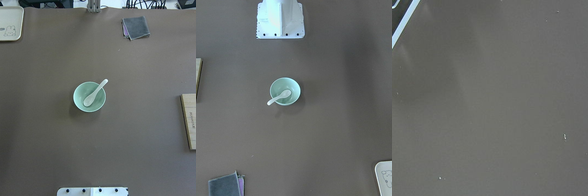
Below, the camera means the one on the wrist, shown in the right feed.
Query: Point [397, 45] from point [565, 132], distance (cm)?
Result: 30.0 cm
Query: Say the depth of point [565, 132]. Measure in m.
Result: 0.376 m
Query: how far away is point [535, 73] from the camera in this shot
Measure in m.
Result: 0.389 m
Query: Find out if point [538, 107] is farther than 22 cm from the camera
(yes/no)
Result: Yes
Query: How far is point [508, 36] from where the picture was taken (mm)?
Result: 400 mm
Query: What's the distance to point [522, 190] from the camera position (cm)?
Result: 38.6 cm
